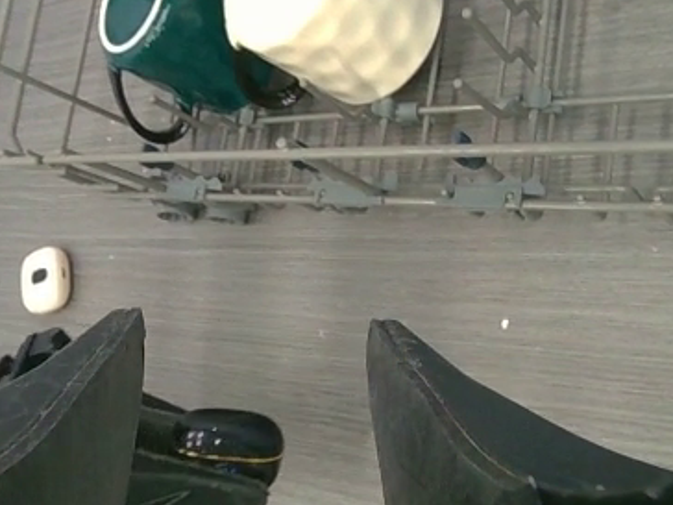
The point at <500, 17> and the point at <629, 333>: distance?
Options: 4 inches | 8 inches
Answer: 8 inches
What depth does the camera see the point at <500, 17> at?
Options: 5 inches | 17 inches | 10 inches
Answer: 17 inches
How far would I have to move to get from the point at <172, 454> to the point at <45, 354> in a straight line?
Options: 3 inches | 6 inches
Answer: 3 inches
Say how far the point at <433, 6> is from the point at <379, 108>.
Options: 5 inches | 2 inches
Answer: 2 inches
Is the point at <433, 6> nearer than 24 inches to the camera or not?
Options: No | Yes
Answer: Yes
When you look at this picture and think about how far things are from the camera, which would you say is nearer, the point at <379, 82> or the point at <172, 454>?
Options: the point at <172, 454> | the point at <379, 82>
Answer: the point at <172, 454>
